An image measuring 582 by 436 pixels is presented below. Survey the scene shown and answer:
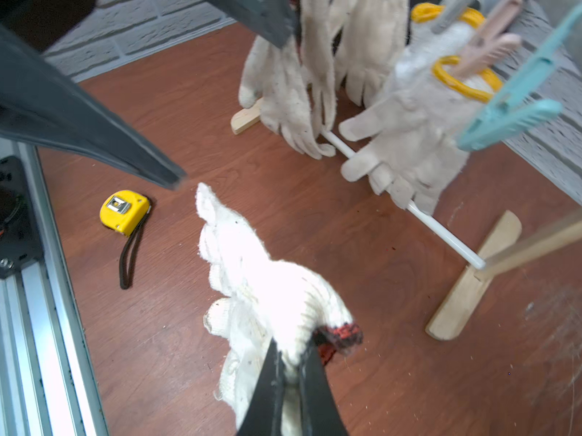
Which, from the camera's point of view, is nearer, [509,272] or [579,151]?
[509,272]

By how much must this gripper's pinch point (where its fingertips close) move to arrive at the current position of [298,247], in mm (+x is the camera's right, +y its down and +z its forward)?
(8, -9, 256)

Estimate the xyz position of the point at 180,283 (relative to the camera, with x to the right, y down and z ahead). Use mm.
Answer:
(-150, 82, 336)

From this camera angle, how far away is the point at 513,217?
14.20 inches

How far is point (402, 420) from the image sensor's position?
0.28 m

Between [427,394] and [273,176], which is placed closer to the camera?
[427,394]

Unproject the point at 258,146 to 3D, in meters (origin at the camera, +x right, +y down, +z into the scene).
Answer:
(-0.056, -0.116, 0.423)

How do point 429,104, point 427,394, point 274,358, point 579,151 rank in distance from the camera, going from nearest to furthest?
point 274,358
point 429,104
point 427,394
point 579,151

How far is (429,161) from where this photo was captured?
11.07 inches

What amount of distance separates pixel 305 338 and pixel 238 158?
0.37 metres

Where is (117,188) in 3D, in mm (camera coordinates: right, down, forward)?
(-276, -45, 394)

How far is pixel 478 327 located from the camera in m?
0.31

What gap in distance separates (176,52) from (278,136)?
1.009 feet

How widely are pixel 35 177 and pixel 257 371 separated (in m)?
0.51

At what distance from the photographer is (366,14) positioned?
0.995 ft

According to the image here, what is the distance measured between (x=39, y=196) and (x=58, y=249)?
0.10 m

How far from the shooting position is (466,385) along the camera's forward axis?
0.29 meters

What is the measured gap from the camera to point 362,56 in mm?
348

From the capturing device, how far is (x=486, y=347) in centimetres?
30.3

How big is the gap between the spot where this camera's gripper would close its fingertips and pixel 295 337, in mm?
20

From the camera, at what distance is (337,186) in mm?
390

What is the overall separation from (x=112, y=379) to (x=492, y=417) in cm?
43.8

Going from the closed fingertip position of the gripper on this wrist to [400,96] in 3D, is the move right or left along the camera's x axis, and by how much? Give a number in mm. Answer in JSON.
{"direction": "right", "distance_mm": 114}

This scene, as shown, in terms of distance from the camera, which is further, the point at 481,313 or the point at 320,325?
the point at 481,313

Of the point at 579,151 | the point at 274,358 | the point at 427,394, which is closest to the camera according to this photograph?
the point at 274,358

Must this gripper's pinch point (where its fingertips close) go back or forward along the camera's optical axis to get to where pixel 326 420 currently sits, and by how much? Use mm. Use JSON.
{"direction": "back", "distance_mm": 36}

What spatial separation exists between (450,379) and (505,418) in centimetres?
6.4
